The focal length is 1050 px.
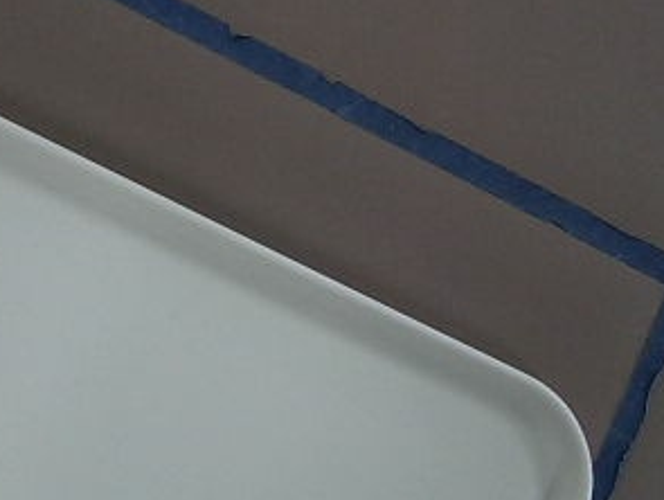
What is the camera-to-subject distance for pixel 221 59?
328 millimetres

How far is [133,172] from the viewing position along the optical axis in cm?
32.1

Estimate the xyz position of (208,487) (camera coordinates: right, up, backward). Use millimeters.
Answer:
(-37, -71, -313)

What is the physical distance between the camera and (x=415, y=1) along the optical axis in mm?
337

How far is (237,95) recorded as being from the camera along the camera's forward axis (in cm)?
32.7

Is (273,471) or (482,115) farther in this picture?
(482,115)

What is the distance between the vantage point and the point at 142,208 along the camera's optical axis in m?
0.316

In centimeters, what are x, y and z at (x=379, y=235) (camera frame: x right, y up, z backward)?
(1.5, 0.5, -32.8)

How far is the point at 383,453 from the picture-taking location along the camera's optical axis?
0.319 m

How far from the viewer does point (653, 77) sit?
0.345 meters

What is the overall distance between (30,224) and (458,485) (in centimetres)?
15.1

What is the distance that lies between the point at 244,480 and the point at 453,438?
0.214 ft

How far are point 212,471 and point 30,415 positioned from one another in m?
0.055

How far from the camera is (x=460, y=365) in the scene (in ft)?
1.053

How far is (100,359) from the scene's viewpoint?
313mm

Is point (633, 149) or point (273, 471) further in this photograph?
point (633, 149)

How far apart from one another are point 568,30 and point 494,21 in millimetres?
25

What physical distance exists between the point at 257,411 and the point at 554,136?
13.0 cm

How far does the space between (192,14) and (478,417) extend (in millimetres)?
153

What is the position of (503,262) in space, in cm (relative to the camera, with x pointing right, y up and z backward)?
(5.5, -0.4, -33.2)
